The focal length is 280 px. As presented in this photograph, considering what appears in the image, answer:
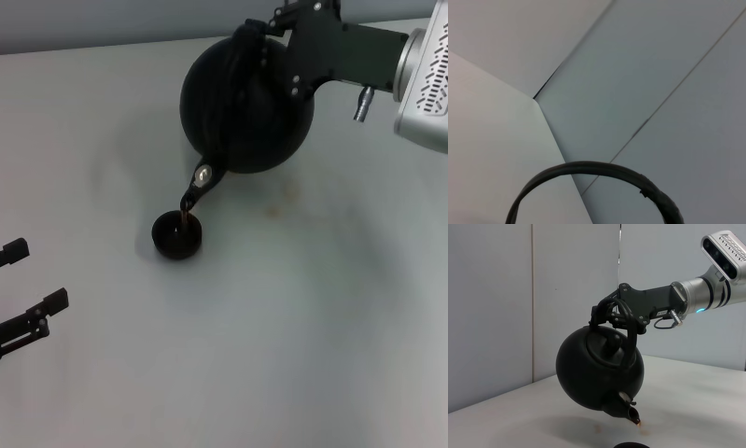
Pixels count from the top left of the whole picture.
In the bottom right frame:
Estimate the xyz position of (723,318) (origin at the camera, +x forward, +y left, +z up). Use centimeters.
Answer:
(79.9, -36.1, 5.3)

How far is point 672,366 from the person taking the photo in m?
0.817

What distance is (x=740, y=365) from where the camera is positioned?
2.616 feet

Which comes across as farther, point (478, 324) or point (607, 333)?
point (478, 324)

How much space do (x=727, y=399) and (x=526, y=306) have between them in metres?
0.449

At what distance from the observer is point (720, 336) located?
811 millimetres

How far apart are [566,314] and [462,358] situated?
288mm

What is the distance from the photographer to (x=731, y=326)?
79.3cm

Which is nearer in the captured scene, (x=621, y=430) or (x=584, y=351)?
(x=584, y=351)

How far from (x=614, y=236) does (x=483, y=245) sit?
0.486 m

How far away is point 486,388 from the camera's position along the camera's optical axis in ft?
1.779

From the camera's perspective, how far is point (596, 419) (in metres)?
0.469

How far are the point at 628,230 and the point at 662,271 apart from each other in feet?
0.569

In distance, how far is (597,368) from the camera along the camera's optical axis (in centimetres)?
33.2

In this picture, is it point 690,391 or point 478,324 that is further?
point 690,391

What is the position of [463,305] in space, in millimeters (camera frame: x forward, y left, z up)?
(477, 218, 53)

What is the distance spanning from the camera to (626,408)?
323 millimetres
